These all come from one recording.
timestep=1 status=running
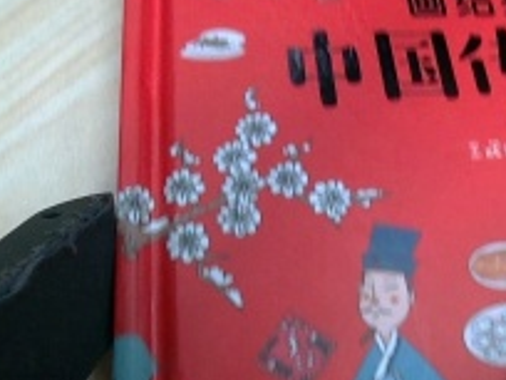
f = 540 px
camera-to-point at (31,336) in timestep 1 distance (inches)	2.6
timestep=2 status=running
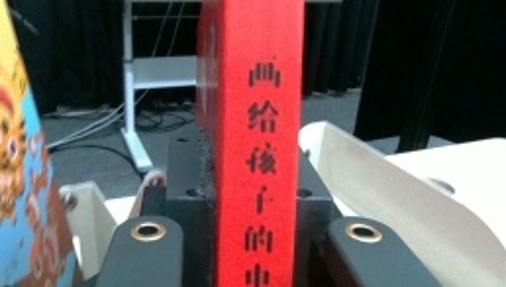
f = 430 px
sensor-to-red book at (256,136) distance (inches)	2.6
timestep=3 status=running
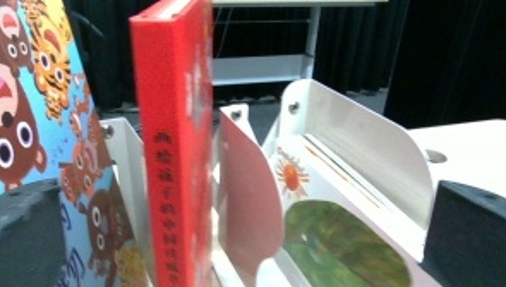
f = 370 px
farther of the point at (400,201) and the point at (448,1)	point at (448,1)
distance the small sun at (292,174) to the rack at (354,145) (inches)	2.2
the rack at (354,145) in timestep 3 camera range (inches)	10.6
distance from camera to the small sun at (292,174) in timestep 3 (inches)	11.8
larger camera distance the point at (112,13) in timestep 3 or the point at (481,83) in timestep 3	point at (112,13) in timestep 3
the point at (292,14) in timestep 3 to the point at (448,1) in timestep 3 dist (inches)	31.5
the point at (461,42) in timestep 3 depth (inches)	63.6
